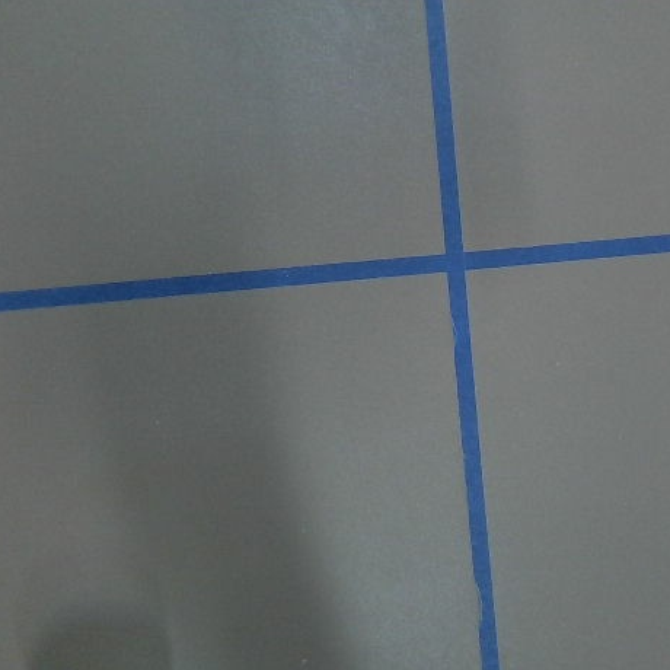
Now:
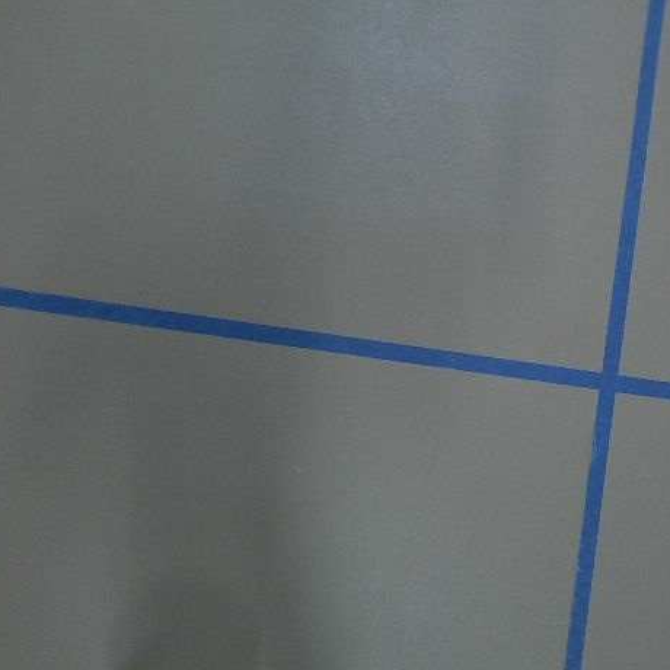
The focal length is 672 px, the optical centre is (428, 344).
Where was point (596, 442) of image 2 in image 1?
[455, 325]
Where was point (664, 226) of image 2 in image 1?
[479, 83]
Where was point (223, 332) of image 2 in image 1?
[45, 302]
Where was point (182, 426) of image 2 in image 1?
[30, 403]
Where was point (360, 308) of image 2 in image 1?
[178, 244]
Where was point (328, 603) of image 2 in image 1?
[221, 542]
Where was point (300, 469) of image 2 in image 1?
[159, 420]
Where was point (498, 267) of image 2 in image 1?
[311, 168]
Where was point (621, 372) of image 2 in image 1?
[466, 248]
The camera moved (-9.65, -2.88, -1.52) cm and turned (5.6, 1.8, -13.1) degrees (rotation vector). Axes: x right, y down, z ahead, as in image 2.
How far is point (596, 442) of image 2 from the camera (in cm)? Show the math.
Same point in image 1: (455, 325)
Lens distortion: small
Without the rotation = (455, 325) rotated by (-5.6, -1.8, 13.1) degrees = (430, 394)
Shift in x = 430 - 596 = -166 px
Pixels from centre = 430 - 428 = 2 px
Depth = (focal length * move right - pixels from centre * move ahead) / shift = (672 * (-9.65) - 2 * (-1.52)) / (-166) = (-6484.8 - (-3.04)) / (-166) = -6481.76 / (-166) = 39.0 cm
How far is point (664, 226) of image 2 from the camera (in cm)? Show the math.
Same point in image 1: (479, 83)
Lens distortion: small
Without the rotation = (479, 83) rotated by (-5.6, -1.8, 13.1) degrees = (505, 171)
Shift in x = 505 - 664 = -159 px
Pixels from centre = 505 - 428 = 77 px
Depth = (focal length * move right - pixels from centre * move ahead) / shift = (672 * (-9.65) - 77 * (-1.52)) / (-159) = (-6484.8 - (-117.04)) / (-159) = -6367.76 / (-159) = 40.0 cm
